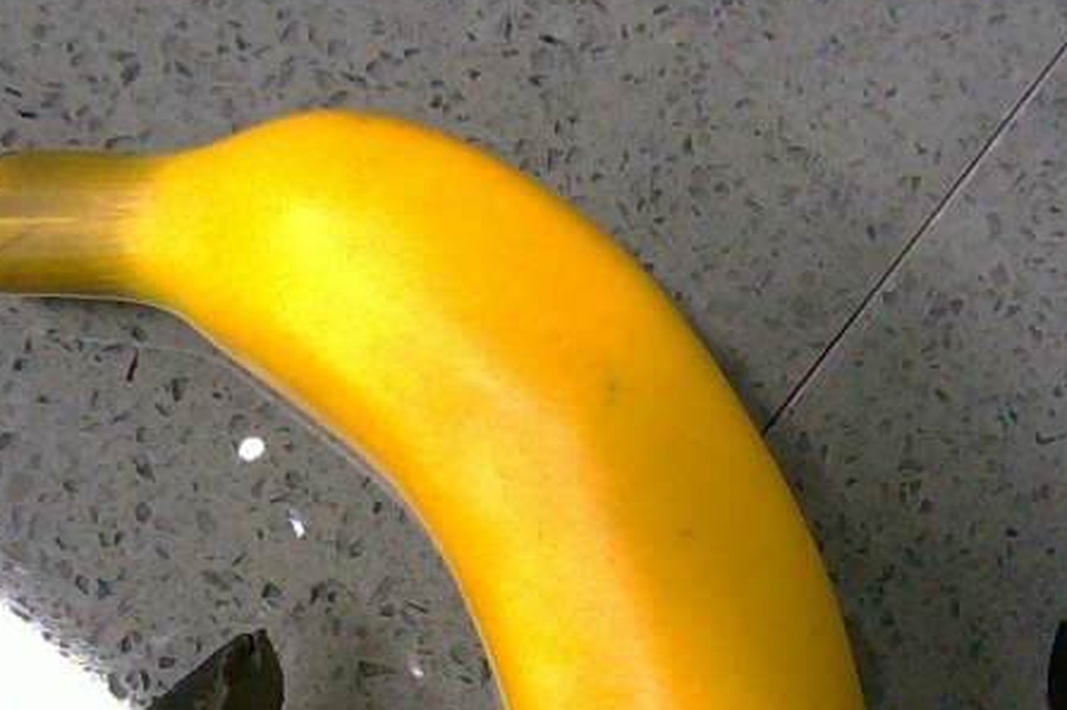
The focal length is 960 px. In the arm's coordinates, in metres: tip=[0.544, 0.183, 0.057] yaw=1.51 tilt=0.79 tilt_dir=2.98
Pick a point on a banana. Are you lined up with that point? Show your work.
Banana: at (417, 292)
Spot straight below the gripper: (634, 650)
Gap right in the picture ≈ -0.024 m
Gap up in the picture ≈ 0.035 m
Picture right, in the arm's axes = (cos(yaw), sin(yaw)) = (cos(1.51), sin(1.51)) = (0.061, 0.998)
Picture up, in the arm's axes = (-sin(yaw), cos(yaw)) = (-0.998, 0.061)
Move = gap right × picture right + gap up × picture up = -0.024 × (0.061, 0.998) + 0.035 × (-0.998, 0.061) = (-0.036, -0.022) m
New position = tip + move = (0.544, 0.183) + (-0.036, -0.022) = (0.508, 0.161) m
Distance to move = √((-0.036)² + (-0.022)²) = 0.042 m
Lined up (within 0.02 m)? 0.042 ≥ 0.02, so no
